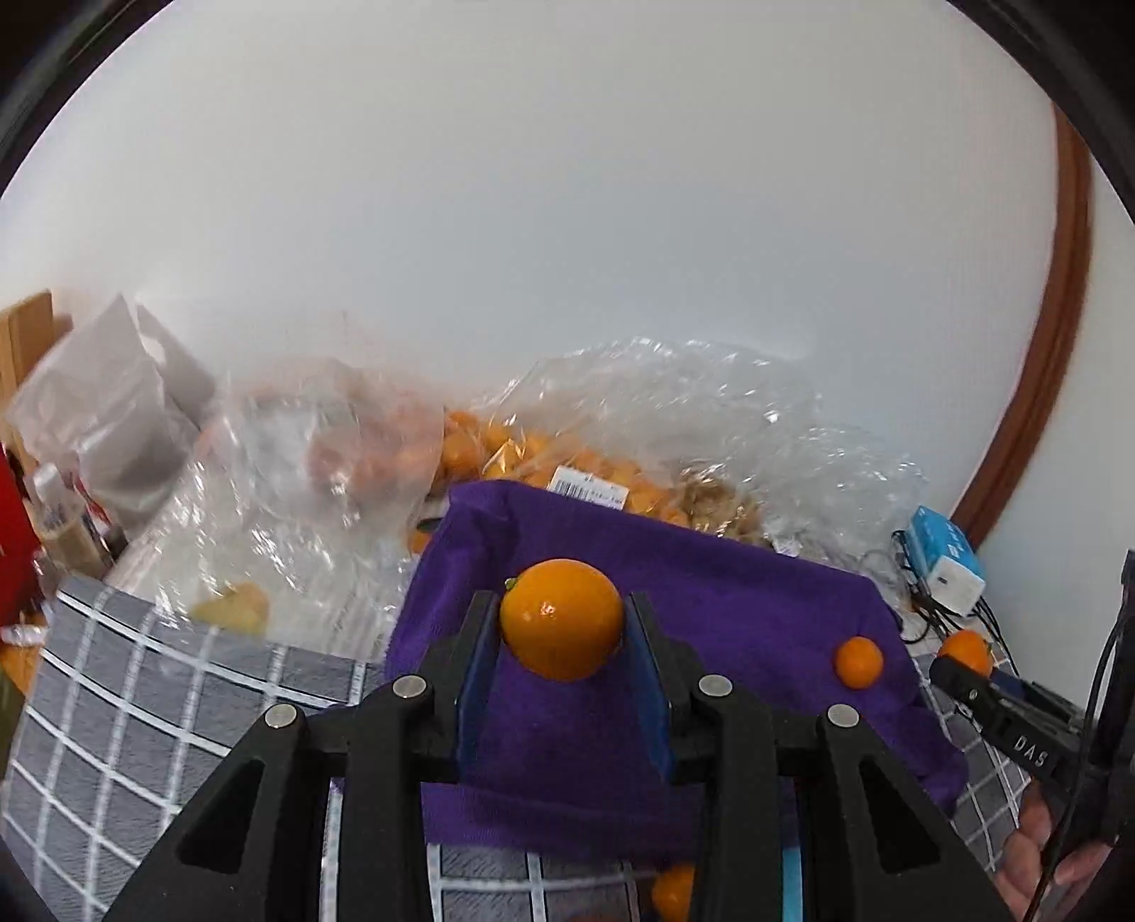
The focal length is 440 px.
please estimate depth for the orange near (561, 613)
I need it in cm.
10.4

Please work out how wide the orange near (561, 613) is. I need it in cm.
3.2

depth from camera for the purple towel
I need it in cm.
16.8

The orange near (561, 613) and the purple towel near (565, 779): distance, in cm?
12.0

